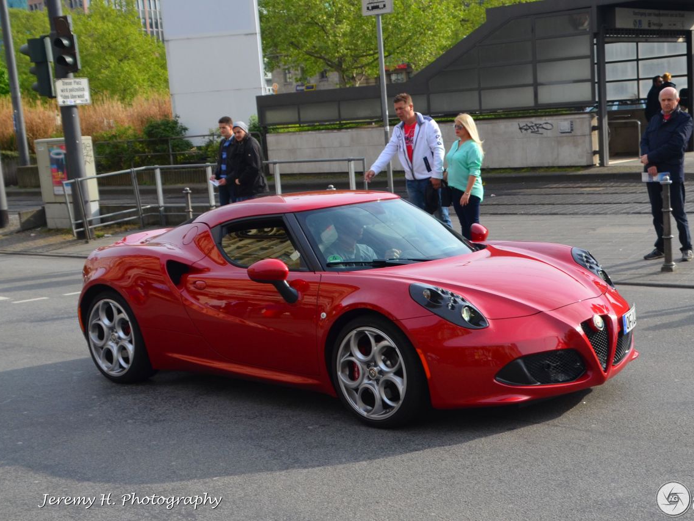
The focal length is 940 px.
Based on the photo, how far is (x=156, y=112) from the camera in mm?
33217

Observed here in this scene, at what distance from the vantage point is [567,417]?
16.9ft

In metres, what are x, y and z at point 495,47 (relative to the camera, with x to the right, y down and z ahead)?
(3.39, -4.84, 21.36)

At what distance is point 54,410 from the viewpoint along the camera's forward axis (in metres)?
6.17

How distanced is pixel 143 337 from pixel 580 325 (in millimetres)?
3045

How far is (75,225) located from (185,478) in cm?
1376

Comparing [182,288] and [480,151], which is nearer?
[182,288]

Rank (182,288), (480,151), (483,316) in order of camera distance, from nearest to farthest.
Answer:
(483,316)
(182,288)
(480,151)

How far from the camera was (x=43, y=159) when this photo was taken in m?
18.4

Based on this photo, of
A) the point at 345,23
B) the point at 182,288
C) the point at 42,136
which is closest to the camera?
the point at 182,288

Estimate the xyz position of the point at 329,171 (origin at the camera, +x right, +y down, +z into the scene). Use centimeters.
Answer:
(-45, -234, 2466)

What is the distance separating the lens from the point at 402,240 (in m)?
5.94

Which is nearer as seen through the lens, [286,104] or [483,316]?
[483,316]

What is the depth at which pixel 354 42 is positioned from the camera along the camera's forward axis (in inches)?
1672

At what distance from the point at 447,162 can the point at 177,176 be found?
1840 centimetres

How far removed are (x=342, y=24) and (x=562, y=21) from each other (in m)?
22.8

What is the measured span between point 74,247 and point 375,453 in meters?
12.8

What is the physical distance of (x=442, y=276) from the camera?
17.5ft

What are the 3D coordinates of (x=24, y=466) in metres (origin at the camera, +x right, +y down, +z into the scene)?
(-1.73, 1.10, 5.05)

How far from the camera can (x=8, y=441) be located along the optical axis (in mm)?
5529

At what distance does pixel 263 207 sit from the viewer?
20.0 feet

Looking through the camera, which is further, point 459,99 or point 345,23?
point 345,23

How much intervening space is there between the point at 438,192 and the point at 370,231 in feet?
15.0
